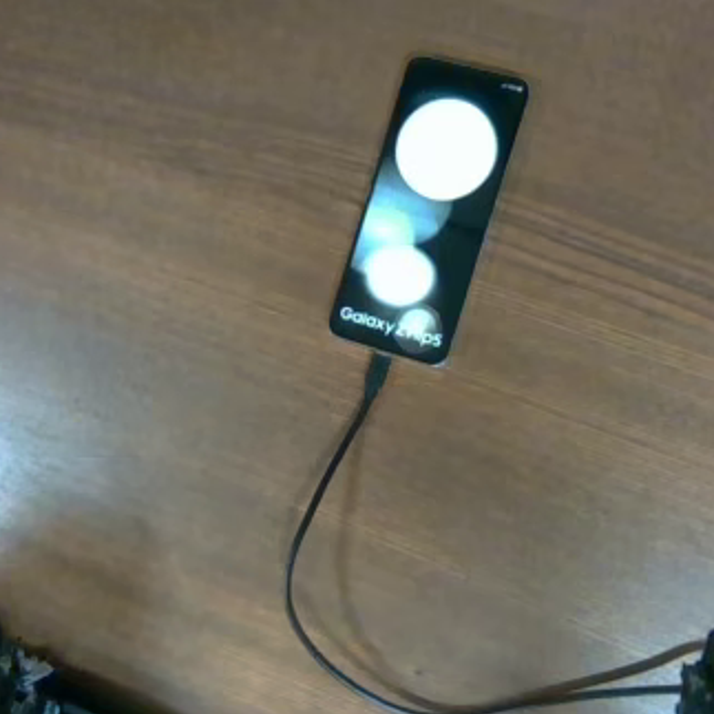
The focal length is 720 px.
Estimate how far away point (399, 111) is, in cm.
41.1
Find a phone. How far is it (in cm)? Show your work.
Location: (460, 105)
Edges: (384, 349), (472, 66)
Size in pixels = √((472 − 384)² + (349 − 66)²) = 296 px
True size ≈ 16.8 cm
Depth = focal length × true size / size in pixels = 720 × 16.8 / 296 = 40.9 cm
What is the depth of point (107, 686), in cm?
43.6
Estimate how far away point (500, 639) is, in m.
0.397
